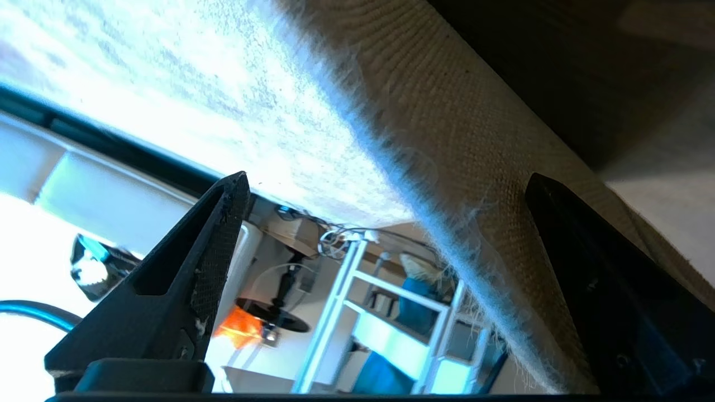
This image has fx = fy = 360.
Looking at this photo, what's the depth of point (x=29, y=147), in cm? 134.0 centimeters or so.
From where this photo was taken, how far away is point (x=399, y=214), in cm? It's roughly 82.8 centimeters from the lens.
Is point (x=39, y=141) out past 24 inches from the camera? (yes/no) yes
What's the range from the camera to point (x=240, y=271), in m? Looks like 1.602 meters.
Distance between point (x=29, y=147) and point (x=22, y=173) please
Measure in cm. approx 10.0 centimeters
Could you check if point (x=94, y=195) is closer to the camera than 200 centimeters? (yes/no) yes
